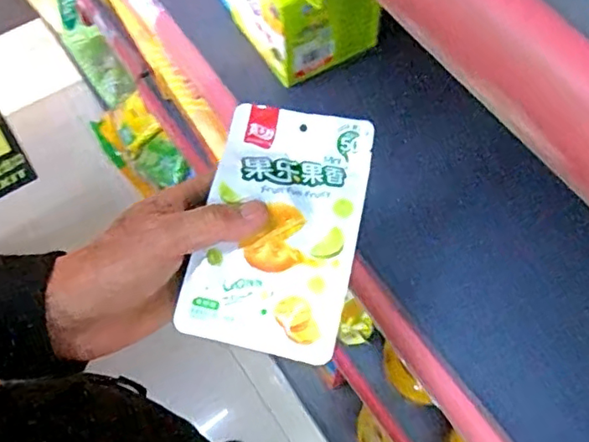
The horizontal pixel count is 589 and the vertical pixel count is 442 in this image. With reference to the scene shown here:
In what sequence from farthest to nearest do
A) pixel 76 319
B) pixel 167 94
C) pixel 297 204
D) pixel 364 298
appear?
pixel 167 94 > pixel 364 298 > pixel 297 204 > pixel 76 319

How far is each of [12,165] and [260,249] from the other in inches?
59.13

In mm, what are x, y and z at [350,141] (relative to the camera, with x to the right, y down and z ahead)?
(37, -52, 375)

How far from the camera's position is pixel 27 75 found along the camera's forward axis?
1.798m

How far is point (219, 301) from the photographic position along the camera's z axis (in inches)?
13.59

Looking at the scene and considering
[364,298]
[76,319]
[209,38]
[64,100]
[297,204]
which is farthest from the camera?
[64,100]

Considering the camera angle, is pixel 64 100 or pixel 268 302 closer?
pixel 268 302

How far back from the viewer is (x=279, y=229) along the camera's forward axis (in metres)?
0.350

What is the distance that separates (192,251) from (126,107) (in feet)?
3.750

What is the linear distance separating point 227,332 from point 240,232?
0.195 ft

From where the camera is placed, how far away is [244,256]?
34.8cm

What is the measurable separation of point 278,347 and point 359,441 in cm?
79.6

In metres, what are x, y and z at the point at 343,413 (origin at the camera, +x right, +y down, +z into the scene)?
(0.094, 0.361, 1.090)

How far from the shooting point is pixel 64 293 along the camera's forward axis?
1.054 ft

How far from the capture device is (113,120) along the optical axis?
4.606ft

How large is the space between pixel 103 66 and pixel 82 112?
0.448 meters

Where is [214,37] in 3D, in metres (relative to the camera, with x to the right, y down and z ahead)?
(-0.090, -0.208, 0.654)

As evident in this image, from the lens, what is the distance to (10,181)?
1641 mm

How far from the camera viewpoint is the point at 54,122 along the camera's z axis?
175.2cm

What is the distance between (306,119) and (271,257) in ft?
0.325

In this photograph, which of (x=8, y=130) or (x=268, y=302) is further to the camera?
(x=8, y=130)

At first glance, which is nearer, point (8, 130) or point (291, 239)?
point (291, 239)

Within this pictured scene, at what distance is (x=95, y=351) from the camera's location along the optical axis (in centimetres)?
34.1
